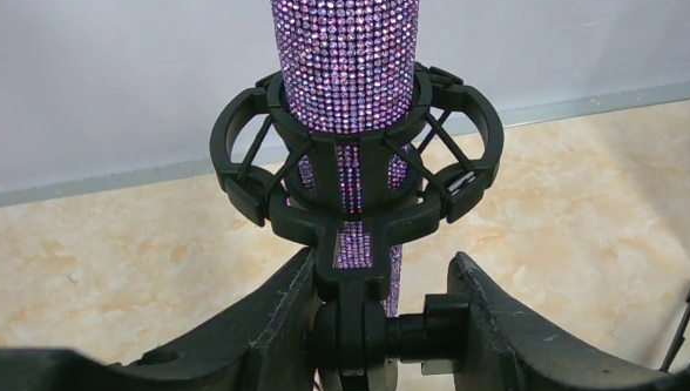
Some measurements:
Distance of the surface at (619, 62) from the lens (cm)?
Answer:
51.6 cm
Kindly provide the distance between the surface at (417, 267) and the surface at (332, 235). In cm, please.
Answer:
33.4 cm
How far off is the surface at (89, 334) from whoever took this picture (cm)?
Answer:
47.2 cm
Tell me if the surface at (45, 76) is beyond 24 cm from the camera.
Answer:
Yes
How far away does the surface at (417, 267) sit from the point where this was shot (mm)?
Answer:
458 mm
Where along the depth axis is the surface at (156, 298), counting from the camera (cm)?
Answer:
48.1 cm
